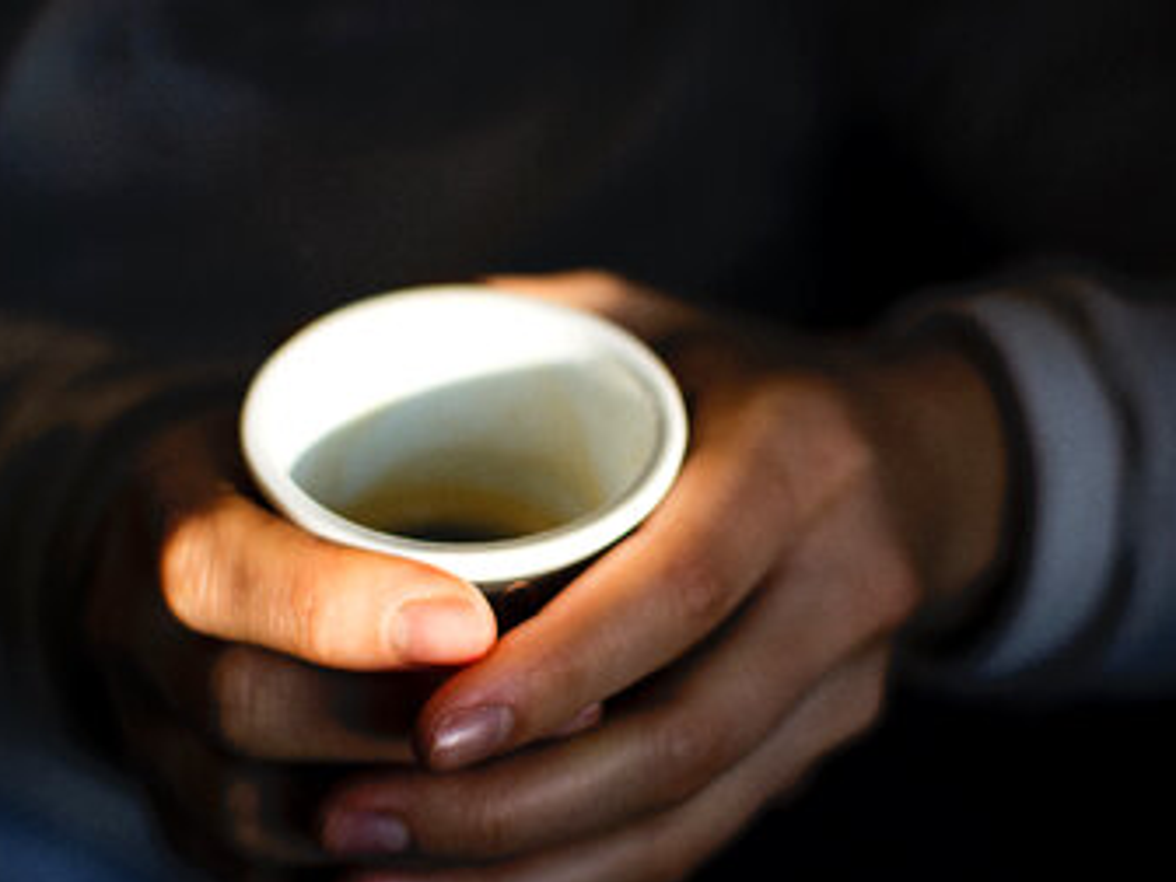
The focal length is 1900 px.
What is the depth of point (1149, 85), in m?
0.49
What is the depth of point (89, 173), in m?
0.49
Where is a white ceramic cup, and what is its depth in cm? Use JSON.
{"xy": [467, 432], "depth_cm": 36.3}
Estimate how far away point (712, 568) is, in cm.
32.9
